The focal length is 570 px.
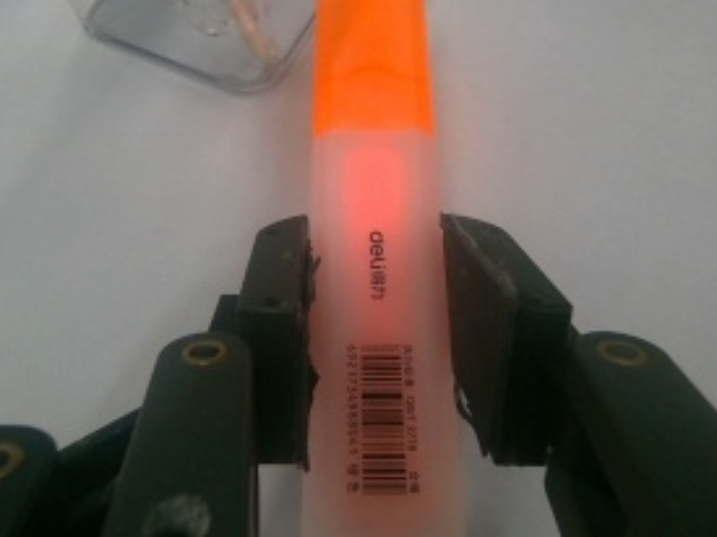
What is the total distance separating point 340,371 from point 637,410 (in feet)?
0.126

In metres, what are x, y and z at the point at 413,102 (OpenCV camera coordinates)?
(0.009, -0.029, 0.100)

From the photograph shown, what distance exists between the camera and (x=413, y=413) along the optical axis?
8.3 centimetres

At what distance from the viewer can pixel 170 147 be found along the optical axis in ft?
0.440

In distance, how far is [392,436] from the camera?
0.081 meters

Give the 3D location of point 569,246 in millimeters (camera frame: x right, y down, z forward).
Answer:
(45, -5, 126)

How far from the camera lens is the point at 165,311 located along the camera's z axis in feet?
0.392

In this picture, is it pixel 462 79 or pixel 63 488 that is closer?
pixel 63 488

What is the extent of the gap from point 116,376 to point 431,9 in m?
0.121

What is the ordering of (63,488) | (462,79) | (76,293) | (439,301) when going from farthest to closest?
1. (462,79)
2. (76,293)
3. (439,301)
4. (63,488)

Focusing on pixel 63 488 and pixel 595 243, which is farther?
pixel 595 243

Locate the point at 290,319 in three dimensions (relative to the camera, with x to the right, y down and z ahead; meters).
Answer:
(-0.009, 0.007, 0.073)

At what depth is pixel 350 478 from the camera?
0.080 meters

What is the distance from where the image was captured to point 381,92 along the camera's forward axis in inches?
3.89

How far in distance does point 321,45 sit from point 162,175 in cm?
5.2

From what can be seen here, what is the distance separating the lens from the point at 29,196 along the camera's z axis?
12.9 cm

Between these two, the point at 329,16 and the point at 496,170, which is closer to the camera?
the point at 329,16

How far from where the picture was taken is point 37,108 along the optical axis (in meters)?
0.138

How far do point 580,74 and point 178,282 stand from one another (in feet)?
0.359

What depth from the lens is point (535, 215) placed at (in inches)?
5.06

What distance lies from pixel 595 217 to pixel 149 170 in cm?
10.3

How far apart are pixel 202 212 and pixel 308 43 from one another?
0.055 meters

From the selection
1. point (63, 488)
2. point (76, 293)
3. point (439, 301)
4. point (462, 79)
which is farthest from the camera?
point (462, 79)
